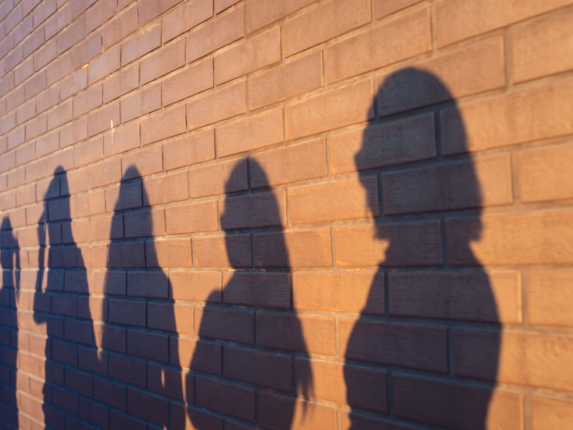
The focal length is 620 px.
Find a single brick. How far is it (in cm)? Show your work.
Position in the image: (457, 296)
Endpoints: (389, 291), (521, 299)
Size in the image = sqrt((521 - 389)^2 + (299 - 291)^2) = 132 px
Physical size: about 17.0 cm
Depth = focal length * physical size / size in the image = 620 * 17.0 / 132 = 79.8 cm
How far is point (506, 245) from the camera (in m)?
0.768
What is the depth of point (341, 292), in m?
0.931
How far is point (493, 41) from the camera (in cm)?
78.1
